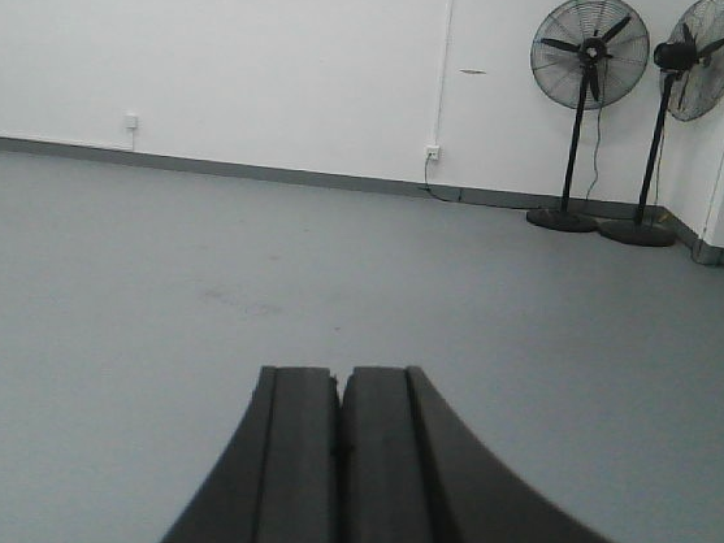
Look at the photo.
> What is the direct line distance between point (354, 39) and the grey skirting @ (251, 170)?
3.4 ft
> Tell me how far into the scene the white wall @ (251, 43) sits, measured from the camera.
12.7 ft
> Next, the distance between the white wall @ (251, 43) and point (426, 133).
3.9 ft
